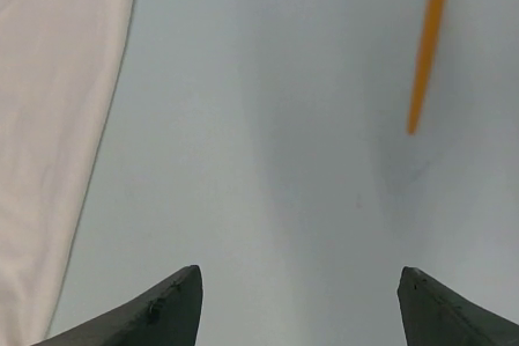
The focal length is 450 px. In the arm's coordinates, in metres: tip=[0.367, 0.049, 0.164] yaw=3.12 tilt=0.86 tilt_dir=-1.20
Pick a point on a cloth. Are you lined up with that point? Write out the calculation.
Cloth: at (24, 64)
Going straight down, the gripper lands at: (397, 227)
Gap right in the picture ~ -0.323 m
Gap up in the picture ~ 0.129 m
Picture right, in the arm's axes = (cos(yaw), sin(yaw)) = (cos(3.12), sin(3.12)) = (-1.000, 0.022)
Picture up, in the arm's axes = (-sin(yaw), cos(yaw)) = (-0.022, -1.000)
Move = gap right * picture right + gap up * picture up = -0.323 * (-1.000, 0.022) + 0.129 * (-0.022, -1.000) = (0.320, -0.136) m
Goal = tip + move = (0.367, 0.049) + (0.320, -0.136) = (0.687, -0.087) m
Length of the move = sqrt(0.320**2 + (-0.136)**2) = 0.348 m
Lined up (within 0.02 m)? 0.348 >= 0.02, so no
